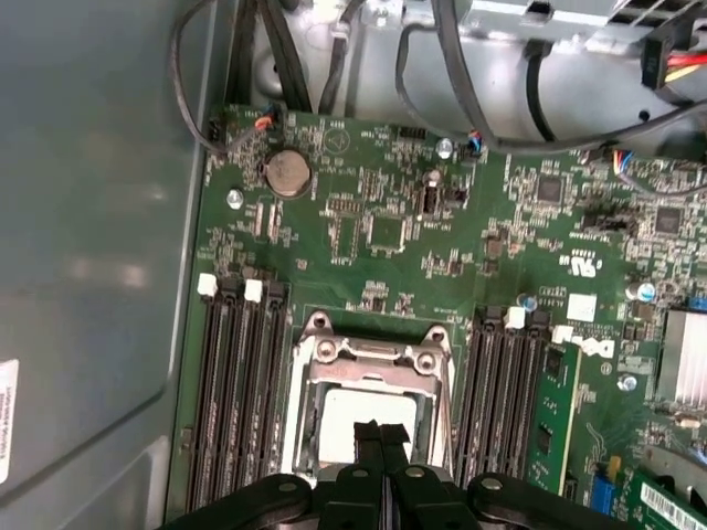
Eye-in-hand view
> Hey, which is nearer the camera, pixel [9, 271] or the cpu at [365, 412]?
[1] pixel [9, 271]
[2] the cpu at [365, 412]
[1]
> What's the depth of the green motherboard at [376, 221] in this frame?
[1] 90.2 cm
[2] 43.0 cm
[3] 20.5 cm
[3]
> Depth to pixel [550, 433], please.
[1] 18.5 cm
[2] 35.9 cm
[1]
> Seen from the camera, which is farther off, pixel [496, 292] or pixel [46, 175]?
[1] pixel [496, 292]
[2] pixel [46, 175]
[1]
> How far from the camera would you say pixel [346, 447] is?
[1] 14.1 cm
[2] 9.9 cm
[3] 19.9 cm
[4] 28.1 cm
[3]
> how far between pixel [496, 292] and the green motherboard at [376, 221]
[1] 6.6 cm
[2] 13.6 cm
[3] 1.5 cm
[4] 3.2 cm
[1]
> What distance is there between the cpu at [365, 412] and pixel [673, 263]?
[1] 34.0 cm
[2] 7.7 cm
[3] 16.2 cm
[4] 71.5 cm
[3]
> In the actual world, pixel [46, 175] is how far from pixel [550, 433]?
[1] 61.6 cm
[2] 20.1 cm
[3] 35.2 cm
[2]
